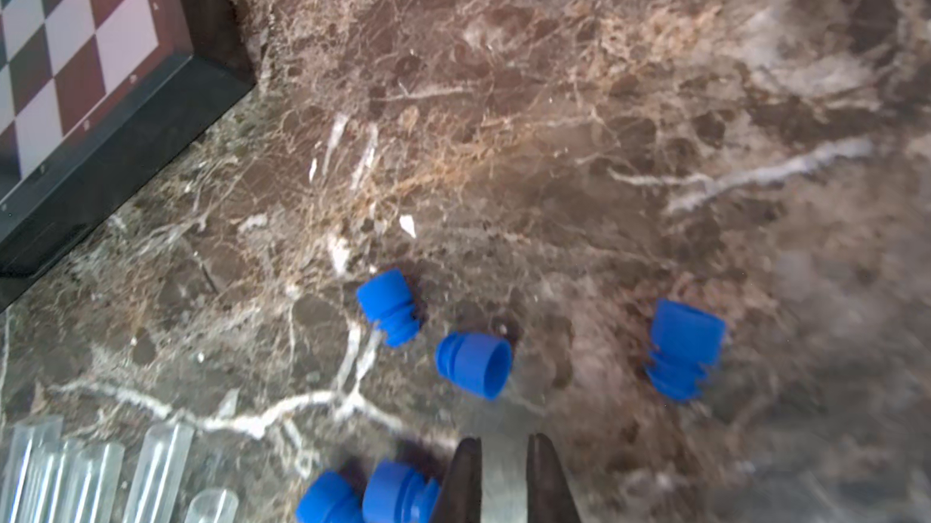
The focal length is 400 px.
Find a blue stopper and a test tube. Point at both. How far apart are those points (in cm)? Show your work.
Blue stopper: pixel (474, 358), depth ~ 11.2 cm
Test tube: pixel (212, 509), depth ~ 15.7 cm
Gap across the image ~ 12.7 cm
Depth gap = 15.7 - 11.2 = 4.5 cm
Total distance = sqrt(gap across the image**2 + depth gap**2) = sqrt(12.7**2 + 4.5**2) = 13.5 cm
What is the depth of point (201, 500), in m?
0.160
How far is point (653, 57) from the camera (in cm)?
11.8
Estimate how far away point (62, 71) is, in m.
0.178
